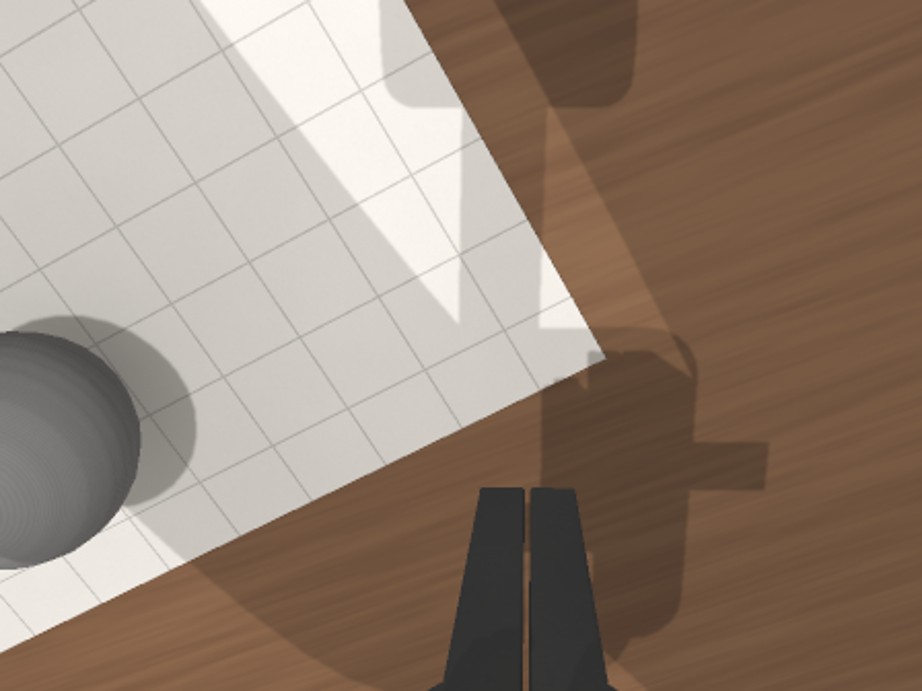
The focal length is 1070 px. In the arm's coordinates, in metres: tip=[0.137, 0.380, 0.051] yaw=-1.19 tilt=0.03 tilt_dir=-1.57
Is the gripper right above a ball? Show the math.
Ball: pixel (11, 451)
Going straight down, the gripper lands at: (517, 323)
Error right in the picture ≈ -0.084 m
Error up in the picture ≈ -0.005 m
Picture right, in the arm's axes = (cos(yaw), sin(yaw)) = (cos(-1.19), sin(-1.19)) = (0.372, -0.928)
Picture up, in the arm's axes = (-sin(yaw), cos(yaw)) = (0.928, 0.372)
Move = error right · picture right + error up · picture up = -0.084 · (0.372, -0.928) + (-0.005) · (0.928, 0.372) = (-0.036, 0.076) m
Target = tip + move = (0.137, 0.380) + (-0.036, 0.076) = (0.101, 0.456) m
Distance to move = √((-0.036)² + 0.076²) = 0.084 m
Lined up (within 0.02 m)? 0.084 ≥ 0.02, so no
